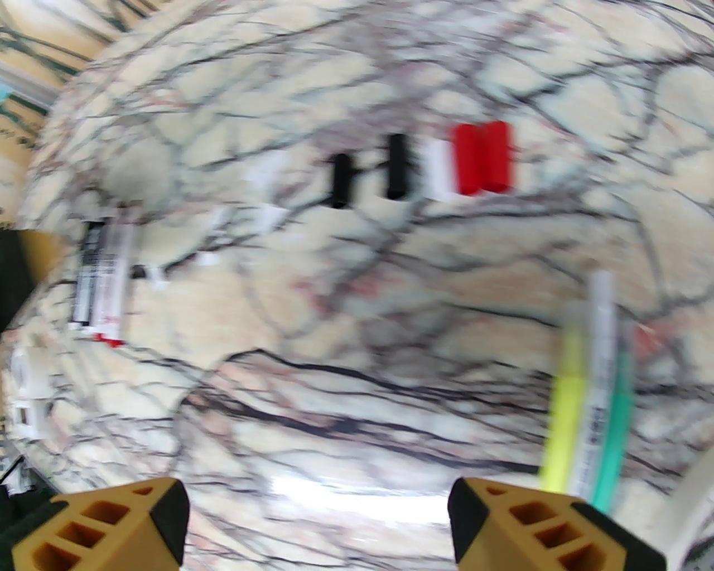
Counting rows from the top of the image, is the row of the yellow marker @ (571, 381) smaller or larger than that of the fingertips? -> Smaller.
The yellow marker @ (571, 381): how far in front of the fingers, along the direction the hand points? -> 4.7 cm.
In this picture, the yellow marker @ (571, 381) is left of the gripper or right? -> Right.
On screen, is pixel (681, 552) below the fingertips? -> Yes.
